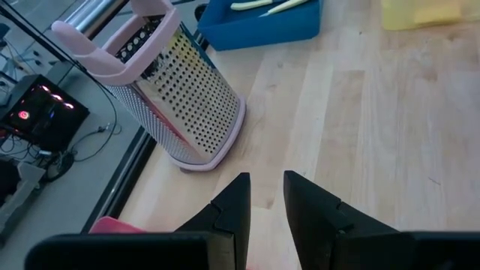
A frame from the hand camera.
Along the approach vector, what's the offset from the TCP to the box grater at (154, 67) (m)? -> 0.175 meters
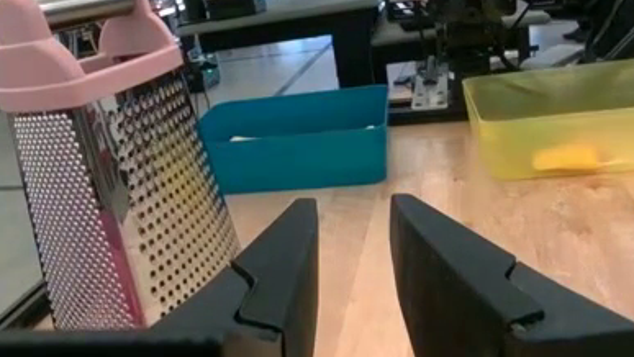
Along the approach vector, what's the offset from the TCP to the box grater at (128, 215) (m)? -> 0.197 meters
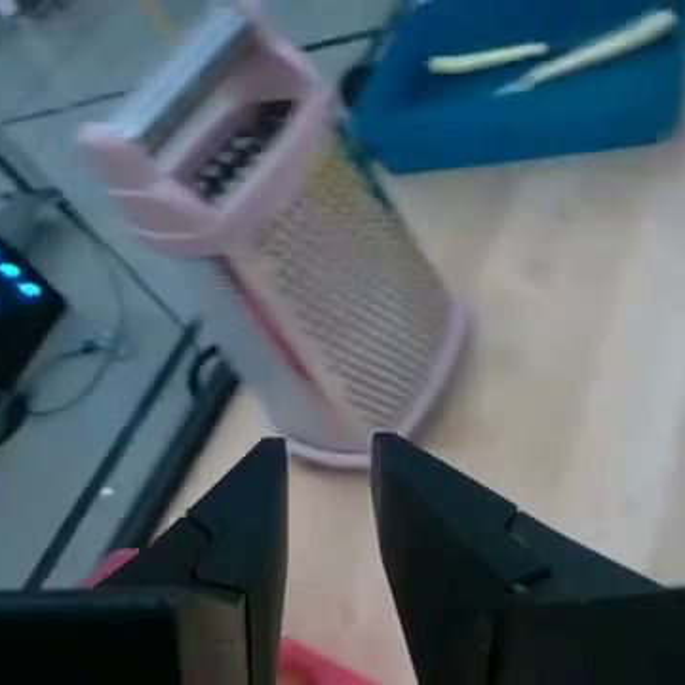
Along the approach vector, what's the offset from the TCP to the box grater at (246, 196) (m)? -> 0.185 meters
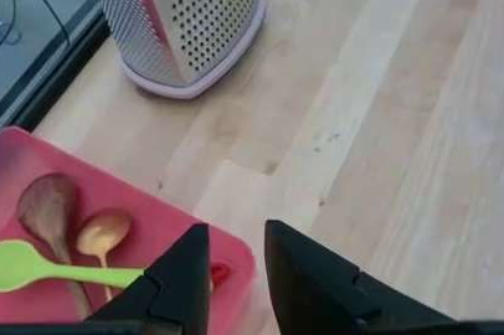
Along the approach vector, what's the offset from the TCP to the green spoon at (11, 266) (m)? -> 0.192 meters
